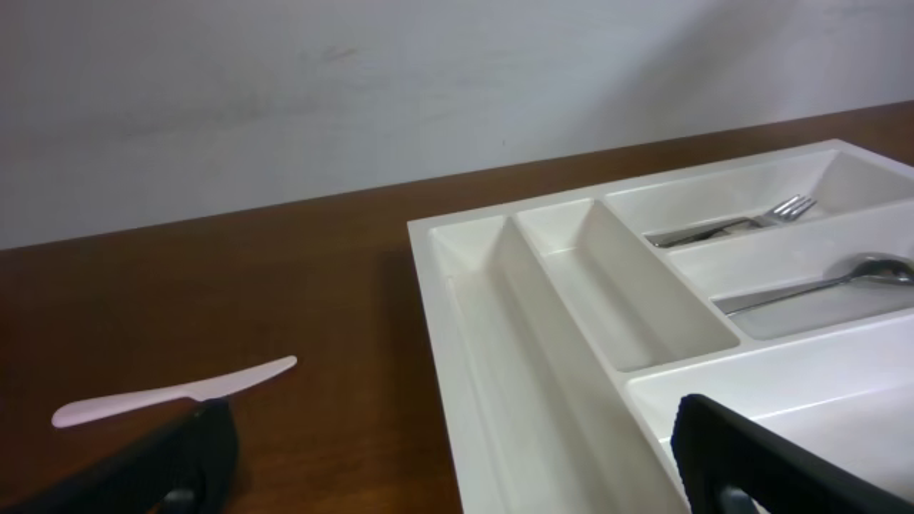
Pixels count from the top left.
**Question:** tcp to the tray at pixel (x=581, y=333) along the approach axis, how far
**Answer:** About 16 centimetres.

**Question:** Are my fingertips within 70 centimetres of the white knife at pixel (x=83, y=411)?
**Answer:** Yes

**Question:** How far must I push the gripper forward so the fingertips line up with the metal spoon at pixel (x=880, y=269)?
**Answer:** Still 24 centimetres.

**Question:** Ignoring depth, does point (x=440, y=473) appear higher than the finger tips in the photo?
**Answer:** No.

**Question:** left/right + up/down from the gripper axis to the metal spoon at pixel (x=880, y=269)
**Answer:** In the end effector's frame, pointing the fingers straight at the metal spoon at pixel (x=880, y=269) calls for a shift of 32 centimetres right and 9 centimetres down.

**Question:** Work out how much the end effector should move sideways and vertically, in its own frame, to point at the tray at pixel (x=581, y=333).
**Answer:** Aligning the claw with the tray at pixel (x=581, y=333) in the gripper's own frame takes 7 centimetres right and 9 centimetres down.

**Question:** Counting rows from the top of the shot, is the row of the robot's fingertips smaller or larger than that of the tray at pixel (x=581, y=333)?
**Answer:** The row number is larger for the robot's fingertips.

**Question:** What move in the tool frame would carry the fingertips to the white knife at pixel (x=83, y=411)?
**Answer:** It's 28 centimetres left, 18 centimetres down and 18 centimetres forward.

